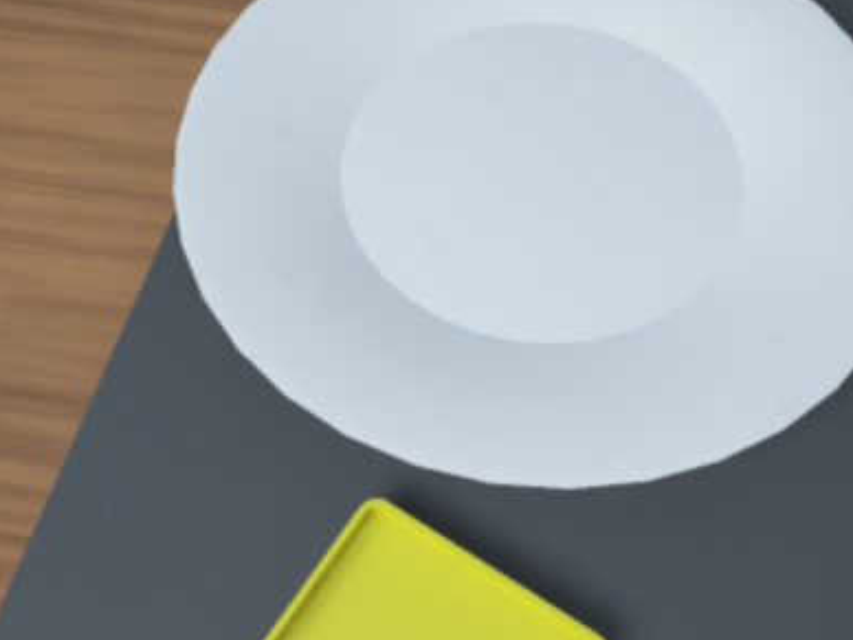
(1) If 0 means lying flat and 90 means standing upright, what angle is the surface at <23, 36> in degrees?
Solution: 0 degrees.
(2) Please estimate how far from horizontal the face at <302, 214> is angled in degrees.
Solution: 21 degrees.
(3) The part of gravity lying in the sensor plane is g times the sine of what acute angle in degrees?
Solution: 30 degrees.
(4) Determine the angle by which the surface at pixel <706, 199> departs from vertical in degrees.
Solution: 90 degrees.
